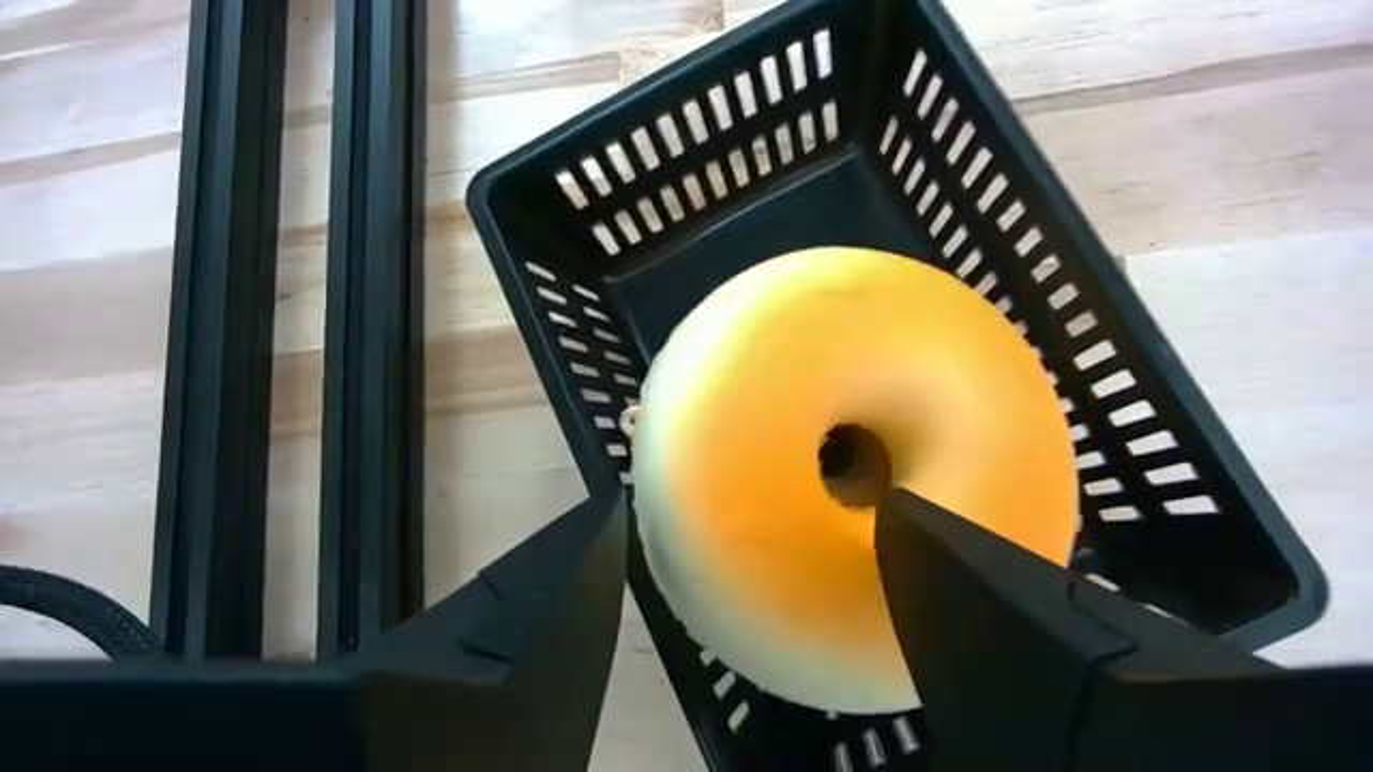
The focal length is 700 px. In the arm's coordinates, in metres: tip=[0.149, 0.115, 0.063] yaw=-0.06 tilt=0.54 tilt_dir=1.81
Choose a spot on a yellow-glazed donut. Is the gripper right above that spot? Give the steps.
Yellow-glazed donut: pixel (749, 429)
Spot straight below the gripper: (757, 513)
Offset right in the image ≈ -0.001 m
Offset up in the image ≈ 0.014 m
Image right, in the arm's axes = (cos(yaw), sin(yaw)) = (cos(-0.06), sin(-0.06)) = (0.998, -0.060)
Image up, in the arm's axes = (-sin(yaw), cos(yaw)) = (0.060, 0.998)
Move = offset right × image right + offset up × image up = -0.001 × (0.998, -0.060) + 0.014 × (0.060, 0.998) = (0.000, 0.014) m
Goal = tip + move = (0.149, 0.115) + (0.000, 0.014) = (0.149, 0.129) m
Length of the move = √(0.000² + 0.014²) = 0.014 m
Lined up (within 0.02 m)? 0.014 < 0.02, so yes
